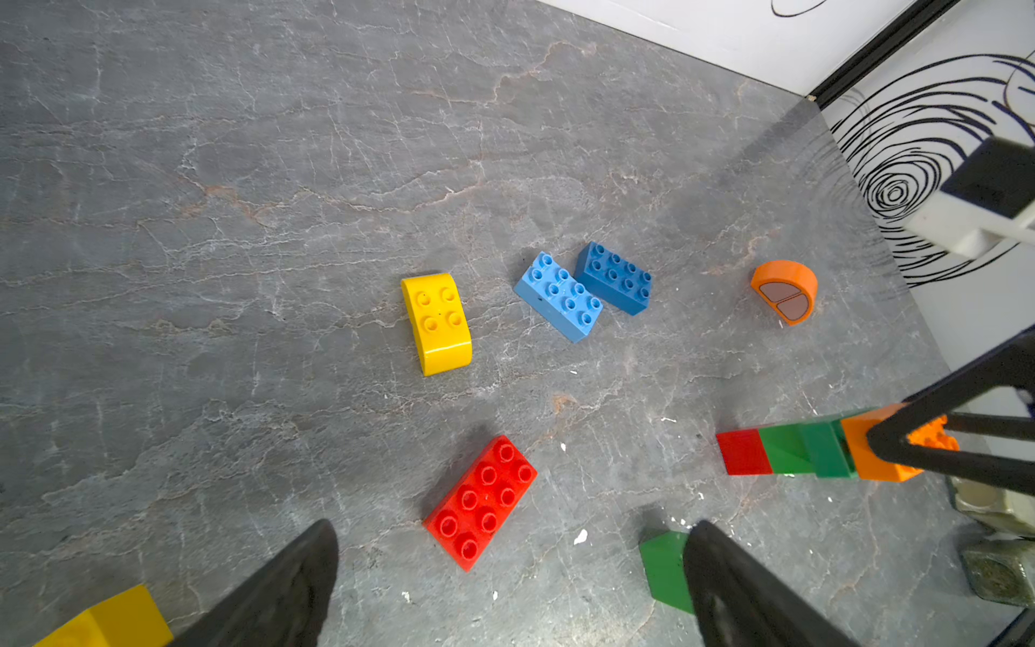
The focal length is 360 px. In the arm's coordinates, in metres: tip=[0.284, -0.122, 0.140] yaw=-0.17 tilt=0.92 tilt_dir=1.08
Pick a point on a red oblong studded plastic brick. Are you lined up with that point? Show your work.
Red oblong studded plastic brick: pixel (465, 522)
Where the gripper would land, going straight down: (431, 508)
Error right in the picture: about 0.017 m
Error up in the picture: about -0.007 m
Picture right, in the arm's axes = (cos(yaw), sin(yaw)) = (cos(-0.17), sin(-0.17)) = (0.986, -0.169)
Picture up, in the arm's axes = (-sin(yaw), cos(yaw)) = (0.169, 0.986)
Move = error right * picture right + error up * picture up = 0.017 * (0.986, -0.169) + (-0.007) * (0.169, 0.986) = (0.016, -0.010) m
Target = tip + move = (0.284, -0.122) + (0.016, -0.010) = (0.300, -0.132) m
Length of the move = sqrt(0.016^2 + (-0.010)^2) = 0.019 m
Lined up (within 0.02 m)? 0.019 < 0.02, so yes
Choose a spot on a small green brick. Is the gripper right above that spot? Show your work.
Small green brick: pixel (781, 439)
Where the gripper would land, going straight down: (431, 508)
Error right in the picture: about 0.238 m
Error up in the picture: about 0.039 m
Picture right, in the arm's axes = (cos(yaw), sin(yaw)) = (cos(-0.17), sin(-0.17)) = (0.986, -0.169)
Picture up, in the arm's axes = (-sin(yaw), cos(yaw)) = (0.169, 0.986)
Move = error right * picture right + error up * picture up = 0.238 * (0.986, -0.169) + 0.039 * (0.169, 0.986) = (0.241, -0.002) m
Target = tip + move = (0.284, -0.122) + (0.241, -0.002) = (0.525, -0.124) m
Length of the move = sqrt(0.241^2 + (-0.002)^2) = 0.241 m
Lined up (within 0.02 m)? 0.241 >= 0.02, so no
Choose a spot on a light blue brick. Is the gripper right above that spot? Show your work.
Light blue brick: pixel (558, 297)
Where the gripper would land, going straight down: (431, 508)
Error right in the picture: about 0.083 m
Error up in the picture: about 0.132 m
Picture right, in the arm's axes = (cos(yaw), sin(yaw)) = (cos(-0.17), sin(-0.17)) = (0.986, -0.169)
Picture up, in the arm's axes = (-sin(yaw), cos(yaw)) = (0.169, 0.986)
Move = error right * picture right + error up * picture up = 0.083 * (0.986, -0.169) + 0.132 * (0.169, 0.986) = (0.104, 0.116) m
Target = tip + move = (0.284, -0.122) + (0.104, 0.116) = (0.388, -0.006) m
Length of the move = sqrt(0.104^2 + 0.116^2) = 0.156 m
Lined up (within 0.02 m)? 0.156 >= 0.02, so no
